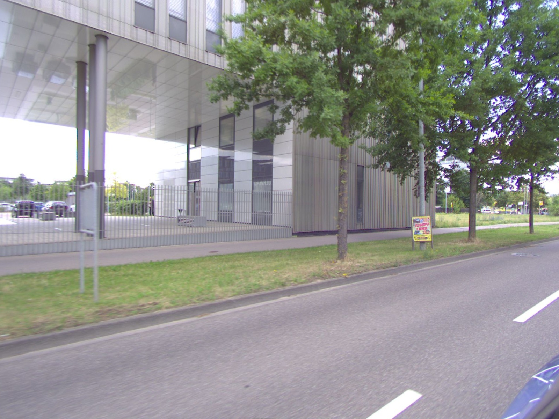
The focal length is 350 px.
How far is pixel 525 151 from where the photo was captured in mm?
16419

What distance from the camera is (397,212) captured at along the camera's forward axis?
972 inches

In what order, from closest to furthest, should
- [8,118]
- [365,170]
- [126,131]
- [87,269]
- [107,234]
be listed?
[87,269] → [107,234] → [365,170] → [8,118] → [126,131]

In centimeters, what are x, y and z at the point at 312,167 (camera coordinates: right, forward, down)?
(176, 1866, -217)

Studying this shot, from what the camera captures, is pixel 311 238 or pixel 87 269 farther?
pixel 311 238

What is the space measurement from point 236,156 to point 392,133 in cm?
914

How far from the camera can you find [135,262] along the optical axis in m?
9.31

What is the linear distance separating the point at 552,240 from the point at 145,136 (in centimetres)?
2885

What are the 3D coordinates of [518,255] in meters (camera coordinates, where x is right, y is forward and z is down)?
(8.09, 12.12, 1.50)

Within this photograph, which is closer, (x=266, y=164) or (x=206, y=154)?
(x=266, y=164)

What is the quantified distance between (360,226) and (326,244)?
7.70 meters

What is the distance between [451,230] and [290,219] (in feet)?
45.7

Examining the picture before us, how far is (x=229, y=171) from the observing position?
2194cm

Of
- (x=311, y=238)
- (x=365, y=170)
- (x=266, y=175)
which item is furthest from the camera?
(x=365, y=170)

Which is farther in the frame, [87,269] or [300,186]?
[300,186]

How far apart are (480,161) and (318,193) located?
24.9ft

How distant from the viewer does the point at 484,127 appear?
1615cm

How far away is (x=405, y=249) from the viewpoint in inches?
528

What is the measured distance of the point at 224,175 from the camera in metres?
22.3

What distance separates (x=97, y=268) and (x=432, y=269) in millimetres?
8336

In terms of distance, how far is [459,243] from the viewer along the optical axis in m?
14.6

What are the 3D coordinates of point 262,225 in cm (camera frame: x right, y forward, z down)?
(-91, 1851, 83)

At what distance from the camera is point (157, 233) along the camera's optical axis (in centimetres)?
1286
